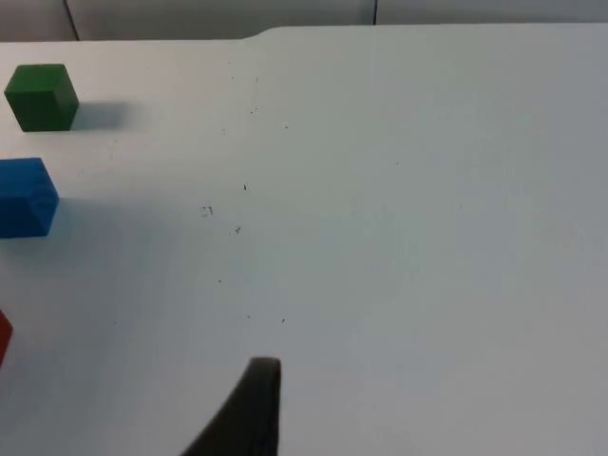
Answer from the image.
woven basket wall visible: false
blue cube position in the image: (24, 197)
